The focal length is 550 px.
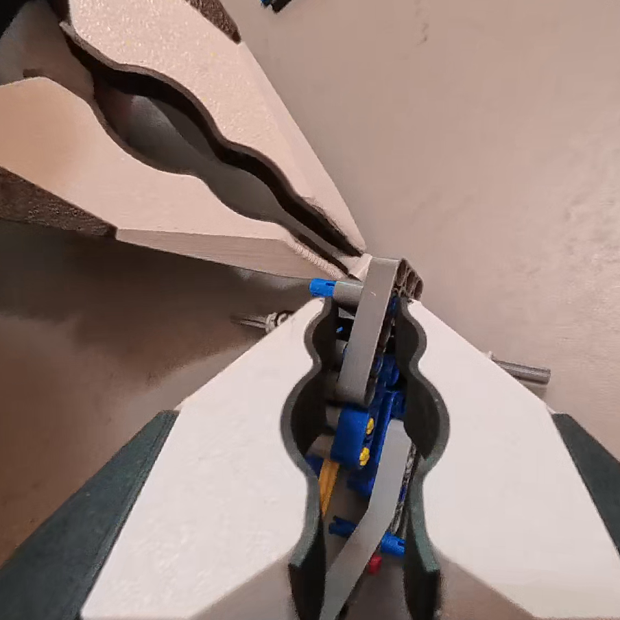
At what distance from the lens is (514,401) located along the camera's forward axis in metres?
0.092

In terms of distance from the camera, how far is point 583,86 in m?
0.170

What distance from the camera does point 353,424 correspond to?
0.139 metres

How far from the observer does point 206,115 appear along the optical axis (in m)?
0.152

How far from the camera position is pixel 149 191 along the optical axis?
0.151m

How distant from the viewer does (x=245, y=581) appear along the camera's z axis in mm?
65

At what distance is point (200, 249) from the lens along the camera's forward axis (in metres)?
0.156

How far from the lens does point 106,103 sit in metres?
0.196
